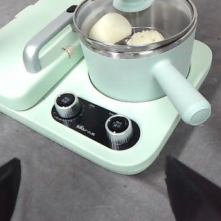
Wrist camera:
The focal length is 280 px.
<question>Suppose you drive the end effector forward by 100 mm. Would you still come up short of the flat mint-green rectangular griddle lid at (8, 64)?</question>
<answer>Yep.</answer>
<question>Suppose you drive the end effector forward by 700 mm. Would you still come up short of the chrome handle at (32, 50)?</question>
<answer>Nope.</answer>
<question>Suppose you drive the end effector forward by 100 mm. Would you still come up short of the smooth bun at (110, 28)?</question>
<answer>Yep.</answer>
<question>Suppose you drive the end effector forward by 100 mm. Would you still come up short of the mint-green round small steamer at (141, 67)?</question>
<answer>Yep.</answer>
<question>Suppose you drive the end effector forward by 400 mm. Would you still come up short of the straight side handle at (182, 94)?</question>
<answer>Nope.</answer>
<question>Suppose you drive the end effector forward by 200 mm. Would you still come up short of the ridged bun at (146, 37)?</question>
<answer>Yep.</answer>
